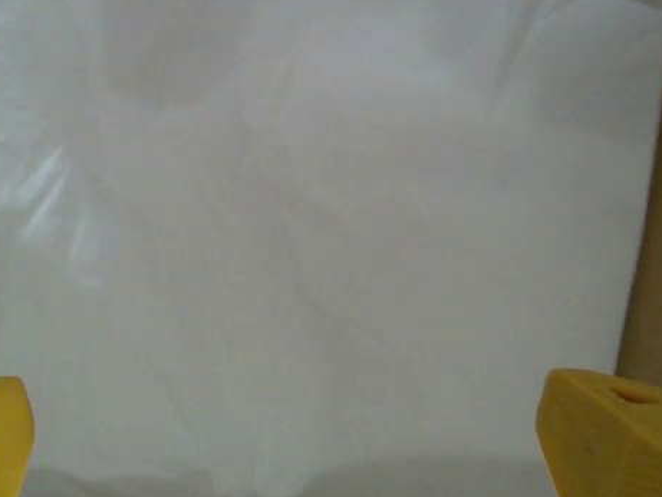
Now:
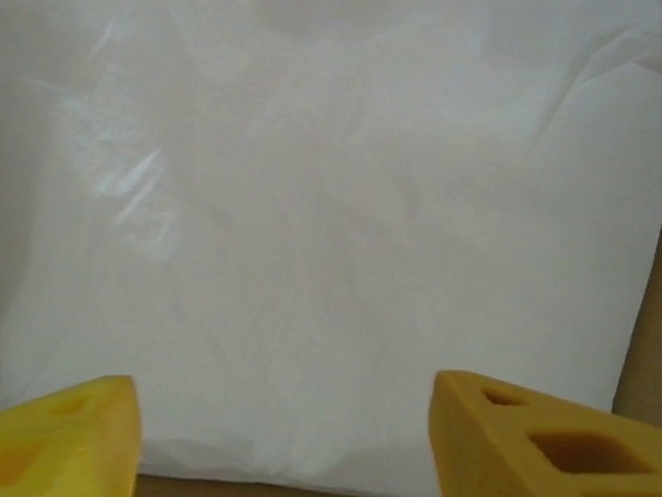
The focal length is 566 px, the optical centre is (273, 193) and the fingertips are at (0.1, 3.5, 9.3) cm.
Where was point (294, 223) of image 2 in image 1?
[226, 218]
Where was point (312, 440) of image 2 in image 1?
[277, 462]
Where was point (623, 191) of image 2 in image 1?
[602, 143]
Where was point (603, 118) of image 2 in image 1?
[571, 60]
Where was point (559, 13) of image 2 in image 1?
out of view
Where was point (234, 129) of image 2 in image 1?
[145, 116]
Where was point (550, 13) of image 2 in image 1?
out of view
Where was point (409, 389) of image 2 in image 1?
[381, 396]
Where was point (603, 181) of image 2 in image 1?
[578, 134]
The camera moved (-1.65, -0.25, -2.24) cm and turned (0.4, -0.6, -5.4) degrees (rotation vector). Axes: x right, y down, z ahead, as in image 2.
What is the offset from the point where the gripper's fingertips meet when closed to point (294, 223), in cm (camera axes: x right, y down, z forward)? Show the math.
In image 1: (226, 218)
Lens distortion: small
Corrected for the turn = (226, 218) rotated by (-0.4, 0.6, 5.4) degrees = (230, 218)
Shift in x = 230 − 294 = -64 px
Pixels from centre = 230 − 273 = -43 px
Depth = (focal length × move right − pixels from centre × move ahead) / shift = (566 × (-1.65) − (-43) × (-2.24)) / (-64) = (-933.9 − 96.32) / (-64) = -1030.22 / (-64) = 16.1 cm
Right of the camera = (x − centre x) × depth / focal length = (294 − 273) × 16.1 / 566 = 0.6 cm
Down from the camera = (y − centre y) × depth / focal length = (223 − 193) × 16.1 / 566 = 0.9 cm
Offset = (right, down, depth) − fingertips = (0.6, 0.9, 16.1) − (0.1, 3.5, 9.3) = (0.5, -2.6, 6.8) cm
Would closing now pinch that exact spot? no
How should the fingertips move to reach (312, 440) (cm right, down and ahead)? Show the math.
In image 1: (277, 462)
Lens distortion: small
Corrected for the turn = (277, 462) rotated by (-0.4, 0.6, 5.4) degrees = (257, 466)
Shift in x = 257 − 312 = -55 px
Pixels from centre = 257 − 273 = -16 px
Depth = (focal length × move right − pixels from centre × move ahead) / shift = (566 × (-1.65) − (-16) × (-2.24)) / (-55) = (-933.9 − 35.84) / (-55) = -969.74 / (-55) = 17.6 cm
Right of the camera = (x − centre x) × depth / focal length = (312 − 273) × 17.6 / 566 = 1.2 cm
Down from the camera = (y − centre y) × depth / focal length = (440 − 193) × 17.6 / 566 = 7.7 cm
Offset = (right, down, depth) − fingertips = (1.2, 7.7, 17.6) − (0.1, 3.5, 9.3) = (1.1, 4.2, 8.3) cm
Would closing now pinch that exact spot? no
